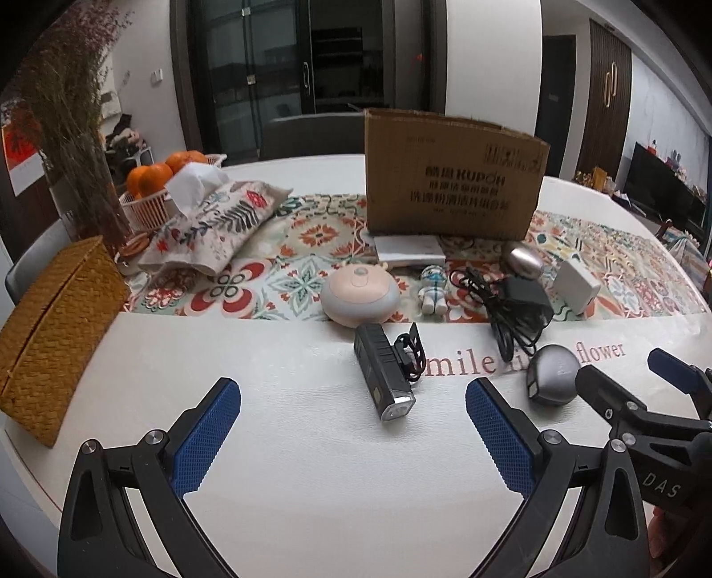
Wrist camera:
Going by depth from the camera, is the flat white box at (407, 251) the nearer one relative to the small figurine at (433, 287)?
no
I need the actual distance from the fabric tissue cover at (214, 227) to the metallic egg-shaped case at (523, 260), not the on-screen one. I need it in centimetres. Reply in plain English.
Straight-line distance, the fabric tissue cover at (214, 227) to the metallic egg-shaped case at (523, 260): 35.8 centimetres.
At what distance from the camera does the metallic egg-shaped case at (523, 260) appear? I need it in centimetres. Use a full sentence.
From where the picture was taken, the metallic egg-shaped case at (523, 260) is about 26.6 centimetres away.
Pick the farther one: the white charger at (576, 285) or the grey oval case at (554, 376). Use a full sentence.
Checking the white charger at (576, 285) against the grey oval case at (554, 376), the farther from the camera turns out to be the white charger.
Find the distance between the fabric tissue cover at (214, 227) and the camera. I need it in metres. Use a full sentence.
Relative to the camera, the fabric tissue cover at (214, 227) sits at a depth of 0.281 metres.
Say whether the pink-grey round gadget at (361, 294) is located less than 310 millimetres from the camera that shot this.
yes
